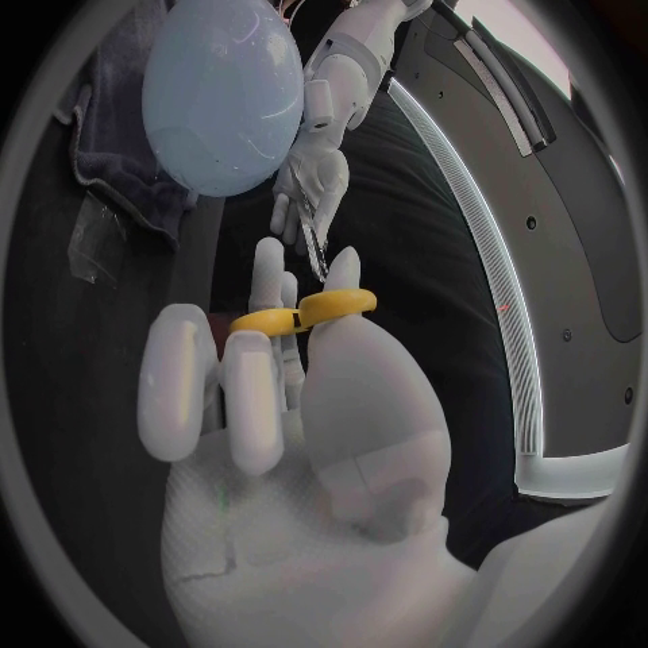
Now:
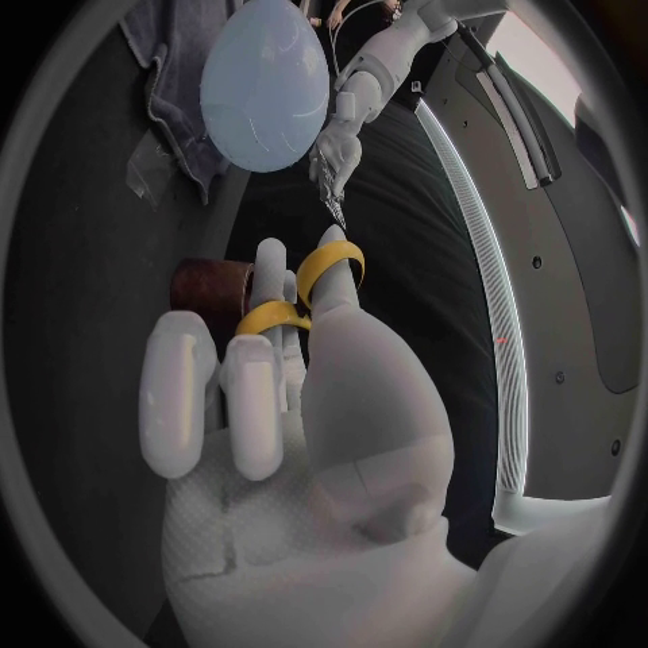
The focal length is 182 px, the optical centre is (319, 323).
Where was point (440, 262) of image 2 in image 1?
[434, 241]
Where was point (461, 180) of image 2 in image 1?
[443, 152]
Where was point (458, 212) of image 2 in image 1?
[444, 185]
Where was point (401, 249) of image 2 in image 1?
[393, 236]
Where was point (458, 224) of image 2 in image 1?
[446, 198]
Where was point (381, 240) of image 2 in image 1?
[371, 232]
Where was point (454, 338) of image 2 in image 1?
[457, 316]
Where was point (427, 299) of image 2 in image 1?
[425, 282]
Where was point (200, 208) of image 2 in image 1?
[171, 256]
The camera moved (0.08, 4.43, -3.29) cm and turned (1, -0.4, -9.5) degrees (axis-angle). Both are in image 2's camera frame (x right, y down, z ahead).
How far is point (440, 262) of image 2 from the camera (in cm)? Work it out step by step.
In image 1: (434, 241)
Lens distortion: too large to triangulate
Depth: about 98.3 cm
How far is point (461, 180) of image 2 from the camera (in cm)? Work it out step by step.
In image 1: (443, 152)
Lens distortion: too large to triangulate
Depth: about 115.7 cm
